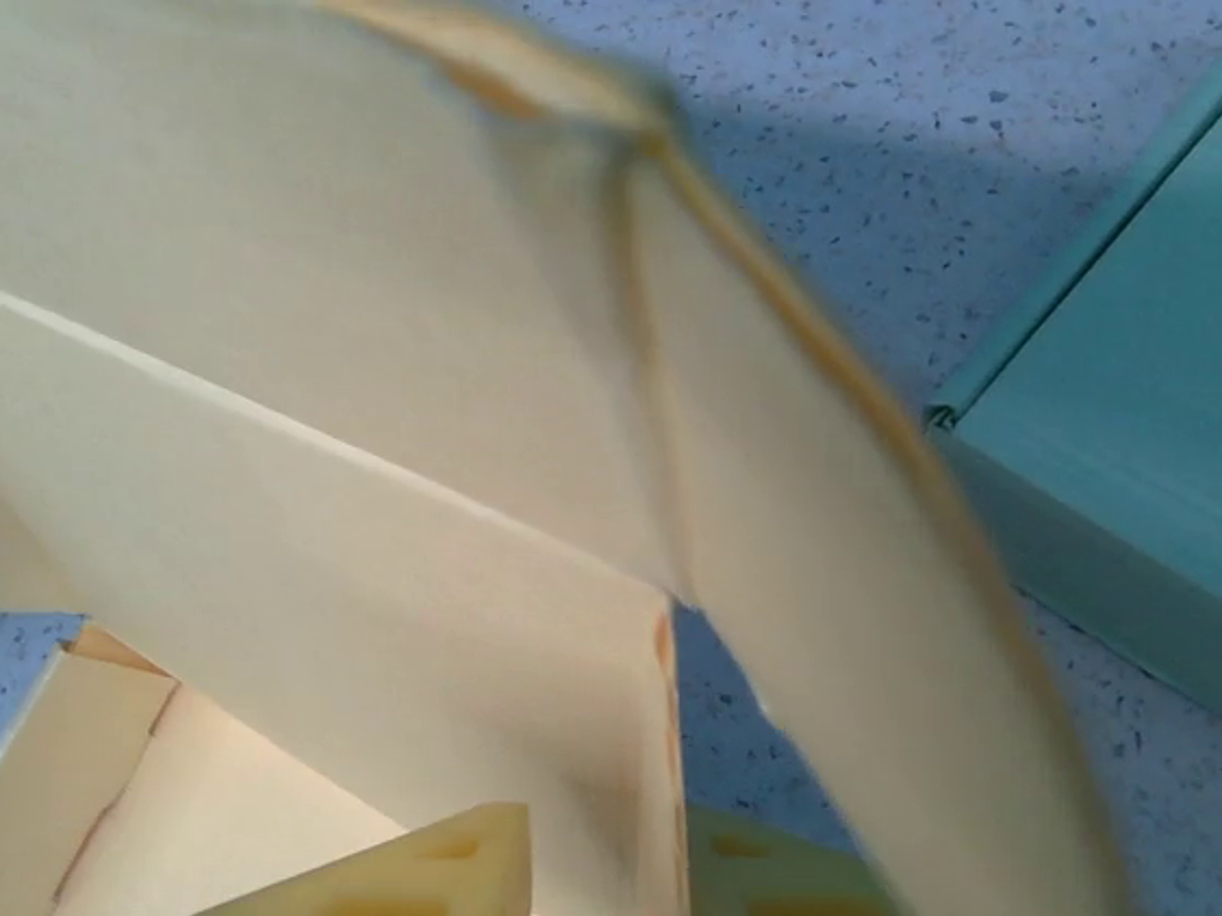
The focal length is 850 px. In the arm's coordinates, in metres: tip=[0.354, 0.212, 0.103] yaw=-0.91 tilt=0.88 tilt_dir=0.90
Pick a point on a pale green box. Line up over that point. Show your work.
Pale green box: at (1103, 433)
Going straight down, the gripper lands at: (713, 858)
Gap right in the picture ≈ 0.075 m
Gap up in the picture ≈ 0.064 m
Picture right, in the arm's axes = (cos(yaw), sin(yaw)) = (cos(-0.91), sin(-0.91)) = (0.614, -0.790)
Picture up, in the arm's axes = (-sin(yaw), cos(yaw)) = (0.790, 0.614)
Move = gap right * picture right + gap up * picture up = 0.075 * (0.614, -0.790) + 0.064 * (0.790, 0.614) = (0.097, -0.020) m
Target = tip + move = (0.354, 0.212) + (0.097, -0.020) = (0.451, 0.192) m
Length of the move = sqrt(0.097^2 + (-0.020)^2) = 0.099 m
Lined up before the move (within 0.02 m)? 0.099 >= 0.02, so no
